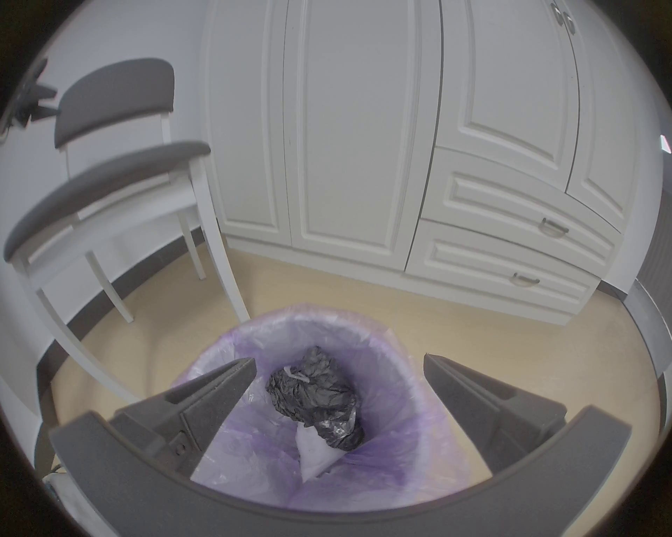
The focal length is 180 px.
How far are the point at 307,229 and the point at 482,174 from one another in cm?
52.8

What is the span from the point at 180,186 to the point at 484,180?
2.002 ft

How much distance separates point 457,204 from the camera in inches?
15.33

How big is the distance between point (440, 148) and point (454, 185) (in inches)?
3.70

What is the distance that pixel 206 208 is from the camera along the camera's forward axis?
0.251m

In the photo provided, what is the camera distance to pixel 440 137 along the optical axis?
1.067ft

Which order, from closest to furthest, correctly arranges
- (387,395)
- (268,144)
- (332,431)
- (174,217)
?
(387,395), (332,431), (268,144), (174,217)

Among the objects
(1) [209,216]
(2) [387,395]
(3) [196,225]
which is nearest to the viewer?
(2) [387,395]

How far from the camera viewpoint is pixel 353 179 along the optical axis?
0.456 metres

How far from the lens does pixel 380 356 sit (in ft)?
0.588

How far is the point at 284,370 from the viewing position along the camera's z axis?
0.207m

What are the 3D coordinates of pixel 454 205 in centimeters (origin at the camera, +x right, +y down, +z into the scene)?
(30.0, -16.0, 39.3)

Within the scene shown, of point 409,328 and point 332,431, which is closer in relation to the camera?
point 332,431

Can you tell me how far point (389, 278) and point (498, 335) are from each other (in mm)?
415

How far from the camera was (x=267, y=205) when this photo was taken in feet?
1.937

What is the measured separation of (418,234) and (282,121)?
0.498 meters

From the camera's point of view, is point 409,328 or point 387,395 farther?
point 409,328

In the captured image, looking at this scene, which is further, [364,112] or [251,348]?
[364,112]

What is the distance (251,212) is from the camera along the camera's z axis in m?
0.631

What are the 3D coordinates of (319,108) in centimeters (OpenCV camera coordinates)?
(-4.2, -41.1, 37.0)

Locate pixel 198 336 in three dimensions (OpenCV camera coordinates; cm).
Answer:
(-38.7, 19.0, 41.7)

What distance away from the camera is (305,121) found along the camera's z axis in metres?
0.401

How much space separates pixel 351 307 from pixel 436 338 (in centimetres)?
26.5
